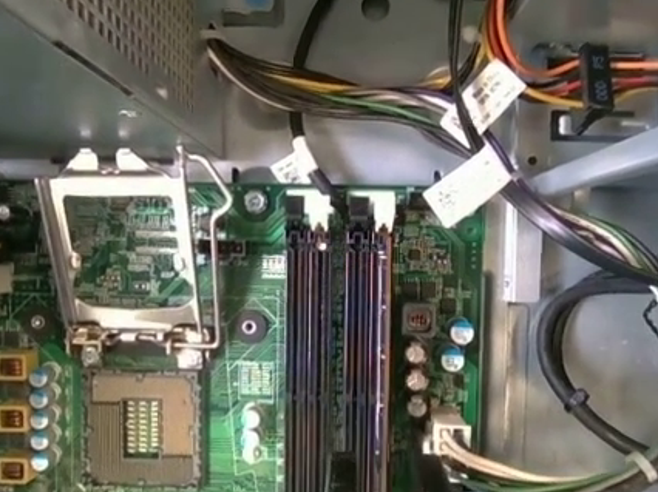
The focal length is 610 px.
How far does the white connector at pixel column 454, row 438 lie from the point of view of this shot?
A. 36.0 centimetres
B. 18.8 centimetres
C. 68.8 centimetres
B.
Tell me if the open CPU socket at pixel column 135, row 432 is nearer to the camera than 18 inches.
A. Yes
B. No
A.
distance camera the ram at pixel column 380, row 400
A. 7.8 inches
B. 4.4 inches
A.
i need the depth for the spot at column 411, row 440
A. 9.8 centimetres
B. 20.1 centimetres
B.
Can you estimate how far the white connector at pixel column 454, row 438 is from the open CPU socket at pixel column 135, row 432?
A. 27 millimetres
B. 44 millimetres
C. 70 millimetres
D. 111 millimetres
D.
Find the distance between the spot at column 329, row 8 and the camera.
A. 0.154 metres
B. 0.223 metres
B.
